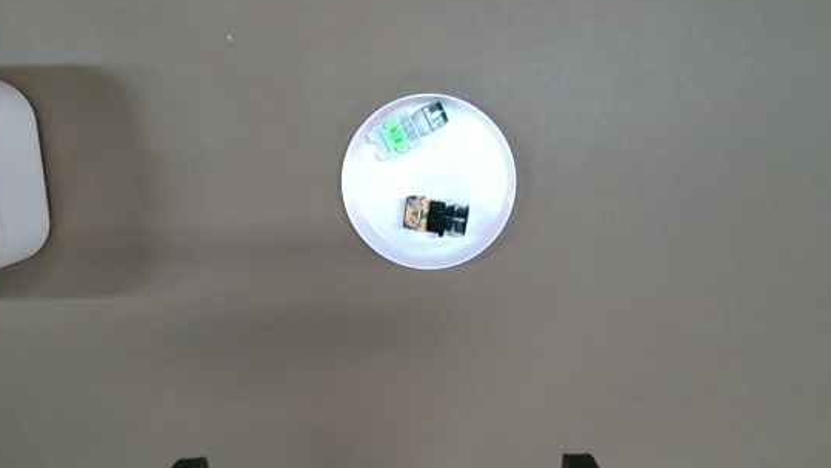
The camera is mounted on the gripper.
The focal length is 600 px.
object width the plate at (460, 163):
19cm
